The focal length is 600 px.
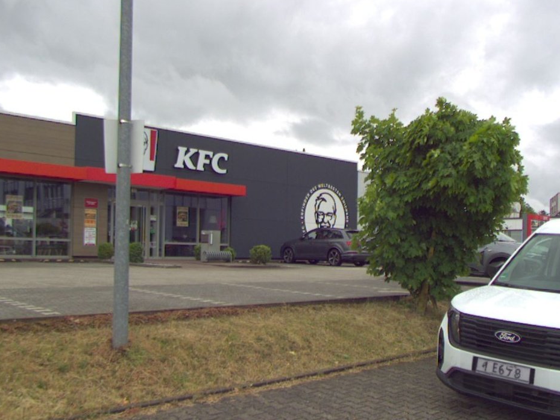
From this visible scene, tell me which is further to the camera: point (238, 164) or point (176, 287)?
point (238, 164)

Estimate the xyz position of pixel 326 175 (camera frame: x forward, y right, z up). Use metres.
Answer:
(33.42, 2.59, 1.81)

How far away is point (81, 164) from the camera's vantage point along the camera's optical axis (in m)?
24.0

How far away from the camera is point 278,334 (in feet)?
22.6

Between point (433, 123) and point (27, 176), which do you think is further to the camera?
point (27, 176)

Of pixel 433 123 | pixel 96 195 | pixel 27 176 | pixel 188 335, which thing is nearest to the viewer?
pixel 188 335

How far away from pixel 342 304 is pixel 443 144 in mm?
2543

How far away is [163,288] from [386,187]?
4382 mm

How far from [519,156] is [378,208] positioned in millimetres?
2106

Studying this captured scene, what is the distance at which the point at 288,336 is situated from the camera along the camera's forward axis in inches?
274

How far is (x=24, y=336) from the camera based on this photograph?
5.45 meters

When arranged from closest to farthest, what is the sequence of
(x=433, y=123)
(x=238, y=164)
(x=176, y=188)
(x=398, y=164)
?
(x=433, y=123) → (x=398, y=164) → (x=176, y=188) → (x=238, y=164)

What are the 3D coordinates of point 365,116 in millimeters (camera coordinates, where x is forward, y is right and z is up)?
(9302, 1318, 1381)

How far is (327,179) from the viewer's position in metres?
33.4

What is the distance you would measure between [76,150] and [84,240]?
11.3ft

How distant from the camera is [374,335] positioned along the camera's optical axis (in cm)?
776

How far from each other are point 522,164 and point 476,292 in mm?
3701

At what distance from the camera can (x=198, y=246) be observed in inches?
1025

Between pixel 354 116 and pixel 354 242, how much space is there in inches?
74.9

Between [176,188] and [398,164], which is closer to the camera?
[398,164]

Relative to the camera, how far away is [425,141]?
8.07 m

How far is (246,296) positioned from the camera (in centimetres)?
927

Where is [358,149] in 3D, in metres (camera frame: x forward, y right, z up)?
(9.17, 1.20, 0.89)
